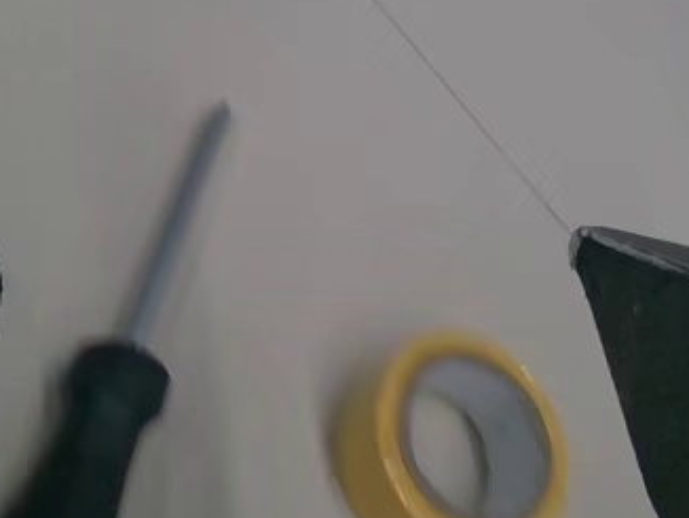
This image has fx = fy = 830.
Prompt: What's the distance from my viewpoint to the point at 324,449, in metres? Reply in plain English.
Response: Relative to the camera, the point at 324,449 sits at a depth of 0.193 m.

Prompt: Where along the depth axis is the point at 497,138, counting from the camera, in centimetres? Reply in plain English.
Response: The distance from the camera to the point at 497,138 is 27.0 cm.

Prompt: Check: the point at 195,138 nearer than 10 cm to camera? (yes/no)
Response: No

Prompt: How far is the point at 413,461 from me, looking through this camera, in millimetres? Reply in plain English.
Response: Relative to the camera, the point at 413,461 sits at a depth of 183 mm.

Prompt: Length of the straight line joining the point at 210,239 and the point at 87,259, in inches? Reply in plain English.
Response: The Euclidean distance from the point at 210,239 to the point at 87,259 measures 1.2 in.

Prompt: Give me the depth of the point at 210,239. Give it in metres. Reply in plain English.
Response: The depth of the point at 210,239 is 0.200 m.

